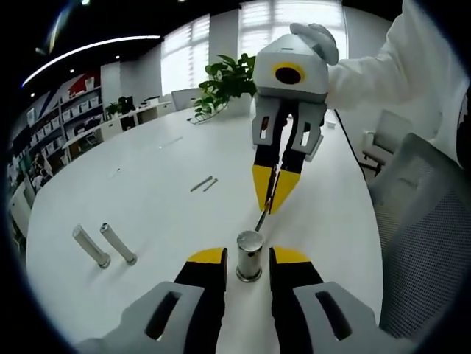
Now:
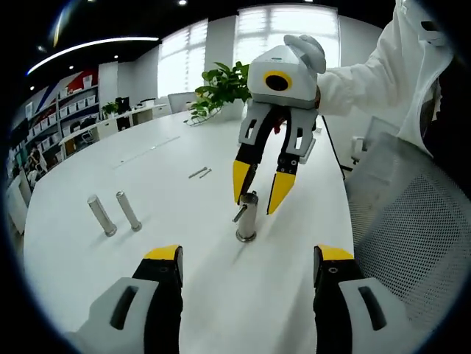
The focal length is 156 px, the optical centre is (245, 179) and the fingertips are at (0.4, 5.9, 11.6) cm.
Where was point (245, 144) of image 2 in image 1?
[261, 145]
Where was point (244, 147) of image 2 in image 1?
[261, 149]
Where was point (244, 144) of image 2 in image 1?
[261, 145]
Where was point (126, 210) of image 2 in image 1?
[115, 244]
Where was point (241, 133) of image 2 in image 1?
[255, 133]
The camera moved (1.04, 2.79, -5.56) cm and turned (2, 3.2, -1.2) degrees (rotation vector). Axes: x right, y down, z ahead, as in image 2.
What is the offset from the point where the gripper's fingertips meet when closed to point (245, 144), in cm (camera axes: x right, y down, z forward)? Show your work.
Same point in image 1: (261, 145)
Lens distortion: small
With the camera's turn undone = (261, 145) rotated by (-2, -3.2, 1.2) degrees = (253, 151)
Shift in x = 253 - 245 = 8 px, too small to triangulate
Depth by eye ≈ 18.0 cm
Right of the camera ≈ 0.0 cm
Down from the camera ≈ -4.2 cm
From the fingertips = (right, down, depth) - fingertips = (0.0, -4.2, 18.0) - (0.4, 5.9, 11.6) = (-0.4, -10.1, 6.4) cm
If I closed now, would that point be between the fingertips? no
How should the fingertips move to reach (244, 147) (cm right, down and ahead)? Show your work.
Same point in image 1: (261, 149)
Lens distortion: small
With the camera's turn undone = (261, 149) rotated by (-2, -3.2, 1.2) degrees = (253, 155)
Shift in x = 253 - 244 = 9 px, too small to triangulate
Depth by eye ≈ 17.9 cm
Right of the camera = (x - centre x) × depth / focal length = (244 - 245) × 17.9 / 156 = -0.1 cm
Down from the camera = (y - centre y) × depth / focal length = (147 - 179) × 17.9 / 156 = -3.7 cm
From the fingertips = (right, down, depth) - fingertips = (-0.1, -3.7, 17.9) - (0.4, 5.9, 11.6) = (-0.5, -9.6, 6.3) cm
If I closed now, would that point be between the fingertips? no
